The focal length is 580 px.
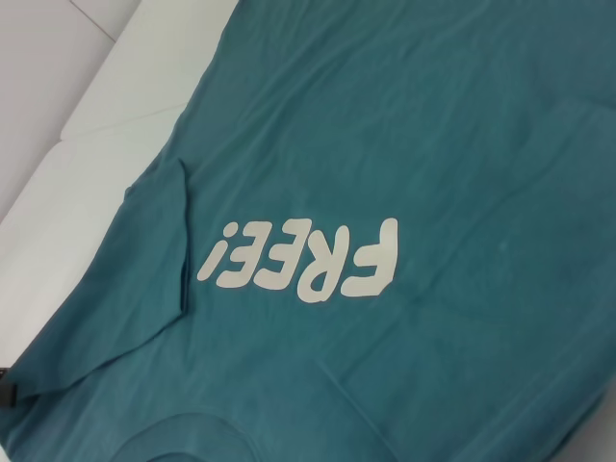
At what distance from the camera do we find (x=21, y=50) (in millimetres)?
872

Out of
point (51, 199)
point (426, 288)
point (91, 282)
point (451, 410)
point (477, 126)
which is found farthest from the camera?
point (51, 199)

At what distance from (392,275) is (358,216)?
0.058m

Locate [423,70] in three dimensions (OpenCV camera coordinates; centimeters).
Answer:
(7.6, -11.2, 40.4)

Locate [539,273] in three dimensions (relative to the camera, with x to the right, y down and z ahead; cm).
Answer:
(10.1, 1.8, 26.4)

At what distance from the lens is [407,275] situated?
31.3 cm

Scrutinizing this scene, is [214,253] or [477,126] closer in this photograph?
[477,126]

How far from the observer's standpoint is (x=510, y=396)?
243mm

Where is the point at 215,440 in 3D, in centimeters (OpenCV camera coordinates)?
(-5.6, 11.9, 33.7)

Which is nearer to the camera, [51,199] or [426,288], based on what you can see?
[426,288]

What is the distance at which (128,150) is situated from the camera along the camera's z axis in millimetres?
675

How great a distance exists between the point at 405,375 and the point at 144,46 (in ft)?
2.374

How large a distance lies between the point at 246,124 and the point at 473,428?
0.350 metres

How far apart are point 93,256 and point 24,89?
0.432 meters

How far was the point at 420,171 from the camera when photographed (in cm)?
35.2

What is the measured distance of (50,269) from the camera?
63.1cm

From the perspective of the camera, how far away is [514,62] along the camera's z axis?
1.154ft

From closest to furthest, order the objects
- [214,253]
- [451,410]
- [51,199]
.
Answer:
[451,410] < [214,253] < [51,199]

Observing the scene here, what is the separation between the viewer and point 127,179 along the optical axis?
24.91 inches

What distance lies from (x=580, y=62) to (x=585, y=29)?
1.01 inches

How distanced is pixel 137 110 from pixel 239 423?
19.94 inches

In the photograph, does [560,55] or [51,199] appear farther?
[51,199]

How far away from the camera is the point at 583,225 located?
26.3cm
